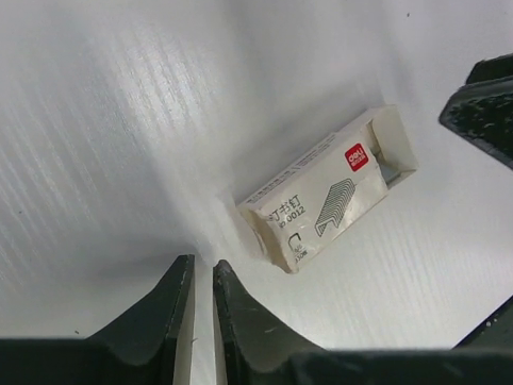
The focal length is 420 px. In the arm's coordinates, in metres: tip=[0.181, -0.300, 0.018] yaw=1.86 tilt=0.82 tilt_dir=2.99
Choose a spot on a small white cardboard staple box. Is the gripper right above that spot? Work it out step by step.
Small white cardboard staple box: at (327, 189)
Where the gripper would land: (196, 266)
Offset right in the image ≈ 0.045 m
Offset up in the image ≈ 0.027 m
Image right, in the arm's axes = (cos(yaw), sin(yaw)) = (cos(1.86), sin(1.86)) = (-0.285, 0.958)
Image up, in the arm's axes = (-sin(yaw), cos(yaw)) = (-0.958, -0.285)
Move = offset right × image right + offset up × image up = 0.045 × (-0.285, 0.958) + 0.027 × (-0.958, -0.285) = (-0.039, 0.035) m
Target = tip + move = (0.181, -0.300) + (-0.039, 0.035) = (0.142, -0.265) m
Distance to move = √((-0.039)² + 0.035²) = 0.052 m
Lined up (within 0.02 m)? 0.052 ≥ 0.02, so no
